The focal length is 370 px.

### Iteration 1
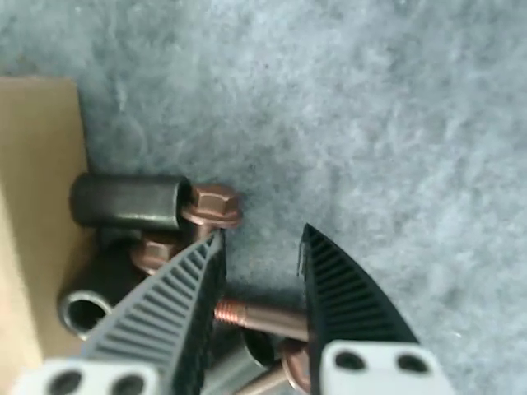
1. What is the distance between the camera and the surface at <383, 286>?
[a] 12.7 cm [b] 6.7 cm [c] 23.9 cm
a
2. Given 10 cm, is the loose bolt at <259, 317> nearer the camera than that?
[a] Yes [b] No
b

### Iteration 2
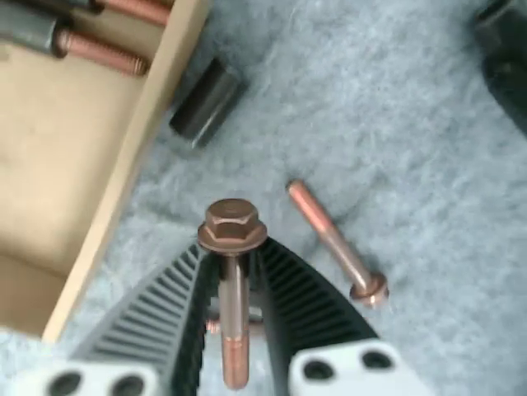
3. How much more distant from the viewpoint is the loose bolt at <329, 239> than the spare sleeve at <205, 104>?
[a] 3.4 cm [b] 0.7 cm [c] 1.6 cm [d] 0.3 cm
a
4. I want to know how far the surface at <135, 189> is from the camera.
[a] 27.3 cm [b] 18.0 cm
b
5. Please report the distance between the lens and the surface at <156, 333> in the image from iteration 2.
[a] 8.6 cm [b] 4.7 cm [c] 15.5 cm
a
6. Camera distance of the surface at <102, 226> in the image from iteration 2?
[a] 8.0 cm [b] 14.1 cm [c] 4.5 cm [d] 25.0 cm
b
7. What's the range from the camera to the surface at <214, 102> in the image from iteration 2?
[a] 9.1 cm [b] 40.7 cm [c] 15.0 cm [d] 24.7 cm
c
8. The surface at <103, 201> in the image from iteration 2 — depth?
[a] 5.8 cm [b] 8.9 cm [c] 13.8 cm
c
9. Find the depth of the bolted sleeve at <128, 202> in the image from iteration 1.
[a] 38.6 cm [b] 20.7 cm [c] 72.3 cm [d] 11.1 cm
d
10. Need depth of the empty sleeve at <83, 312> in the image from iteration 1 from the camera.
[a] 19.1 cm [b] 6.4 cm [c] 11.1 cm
c
